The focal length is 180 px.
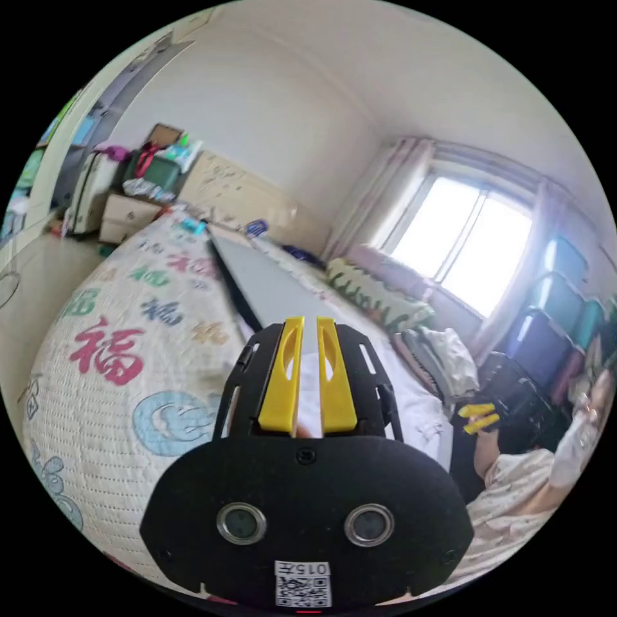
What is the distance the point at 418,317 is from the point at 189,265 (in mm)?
2447

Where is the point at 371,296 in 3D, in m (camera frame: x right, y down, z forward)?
(0.875, -0.264, 2.509)

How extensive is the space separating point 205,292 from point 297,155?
169.38 inches

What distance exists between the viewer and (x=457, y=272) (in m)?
2.97

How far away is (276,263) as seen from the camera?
88.56 inches

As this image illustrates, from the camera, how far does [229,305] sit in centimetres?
80.6

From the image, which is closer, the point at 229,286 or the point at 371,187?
the point at 229,286

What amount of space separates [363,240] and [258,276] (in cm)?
325.3

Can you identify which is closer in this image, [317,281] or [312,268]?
[317,281]

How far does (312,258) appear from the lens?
4235 mm

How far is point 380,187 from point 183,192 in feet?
14.58

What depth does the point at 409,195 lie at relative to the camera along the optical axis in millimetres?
3514

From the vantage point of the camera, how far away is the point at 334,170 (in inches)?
151.18

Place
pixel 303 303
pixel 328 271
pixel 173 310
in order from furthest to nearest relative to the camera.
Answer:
pixel 328 271, pixel 303 303, pixel 173 310

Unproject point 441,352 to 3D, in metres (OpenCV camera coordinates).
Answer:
(1.162, 0.330, 1.334)

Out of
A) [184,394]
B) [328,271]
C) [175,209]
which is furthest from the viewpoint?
[328,271]

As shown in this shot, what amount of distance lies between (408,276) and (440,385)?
5.537 feet

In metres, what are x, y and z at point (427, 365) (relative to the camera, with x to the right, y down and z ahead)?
(1.031, 0.441, 1.361)

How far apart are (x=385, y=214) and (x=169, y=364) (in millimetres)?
4577

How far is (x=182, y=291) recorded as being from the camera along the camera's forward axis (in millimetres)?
706

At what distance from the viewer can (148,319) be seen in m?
0.47

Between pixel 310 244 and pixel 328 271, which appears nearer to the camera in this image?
pixel 328 271

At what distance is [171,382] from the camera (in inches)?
14.53
